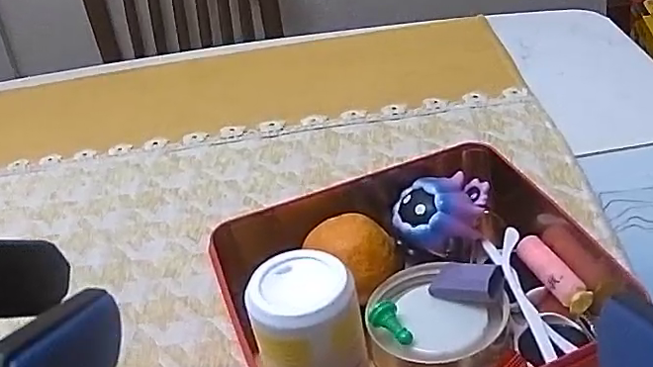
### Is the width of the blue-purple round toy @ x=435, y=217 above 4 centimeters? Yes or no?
Yes

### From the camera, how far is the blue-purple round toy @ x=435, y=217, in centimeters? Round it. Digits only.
41

